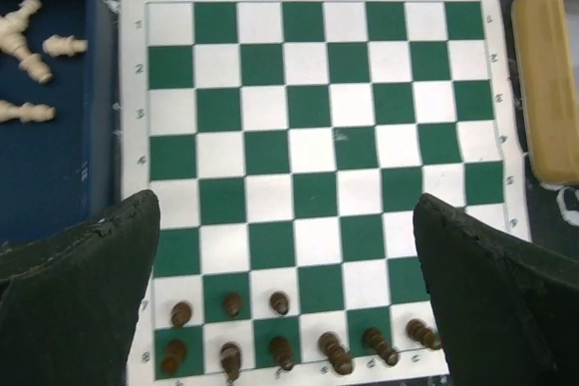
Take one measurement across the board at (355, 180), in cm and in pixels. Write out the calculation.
Physical span ≈ 33.3 cm
Edges: (121, 182), (521, 179)
Apparent span = √((521 - 121)² + (182 - 179)²) = 400 px
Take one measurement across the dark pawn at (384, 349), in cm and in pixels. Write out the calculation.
Physical span ≈ 3.2 cm
Edges: (365, 331), (397, 362)
Apparent span = √((397 - 365)² + (362 - 331)²) = 45 px
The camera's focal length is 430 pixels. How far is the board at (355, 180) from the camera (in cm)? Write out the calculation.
Distance from the camera = focal length · physical span / apparent span = 430 · 33.3 / 400 = 35.8 cm
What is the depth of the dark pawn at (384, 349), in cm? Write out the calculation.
Distance from the camera = focal length · physical span / apparent span = 430 · 3.2 / 45 = 30.6 cm
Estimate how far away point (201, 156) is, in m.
0.341
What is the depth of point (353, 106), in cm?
36.3
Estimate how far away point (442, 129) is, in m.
0.371
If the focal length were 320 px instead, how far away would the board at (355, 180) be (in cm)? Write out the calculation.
Distance from the camera = focal length · physical span / apparent span = 320 · 33.3 / 400 = 26.6 cm
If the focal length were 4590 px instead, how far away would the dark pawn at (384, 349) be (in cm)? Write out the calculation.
Distance from the camera = focal length · physical span / apparent span = 4590 · 3.2 / 45 = 326.4 cm
